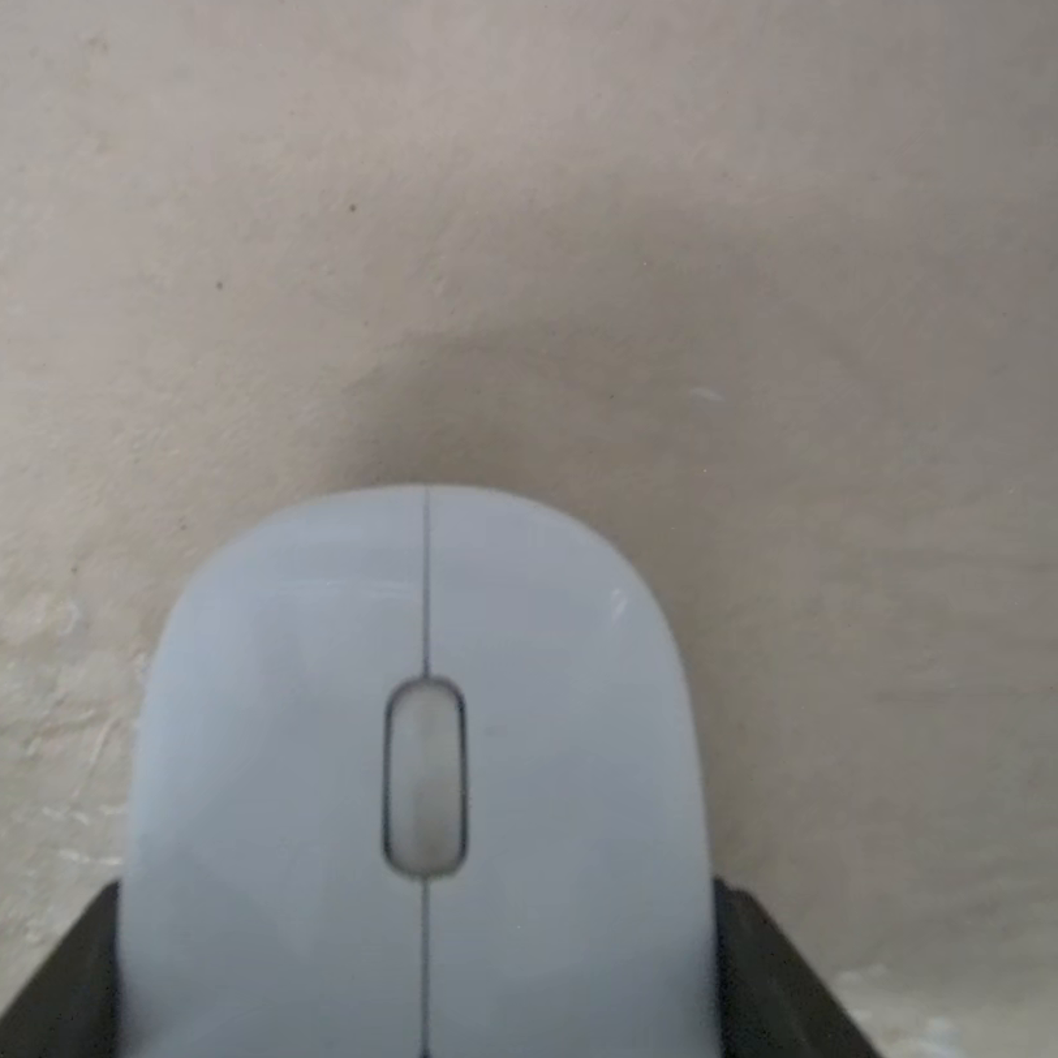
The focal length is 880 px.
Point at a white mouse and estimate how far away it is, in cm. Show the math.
Position in the image: (422, 1031)
Opposite edges: (127, 861), (708, 861)
Size in the image = 708 - 127 = 581 px
Physical size: about 5.4 cm
Distance = focal length * physical size / size in the image = 880 * 5.4 / 581 = 8.2 cm
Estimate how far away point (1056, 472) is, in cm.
11.9
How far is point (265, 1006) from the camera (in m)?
0.076
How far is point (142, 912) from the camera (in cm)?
8.0
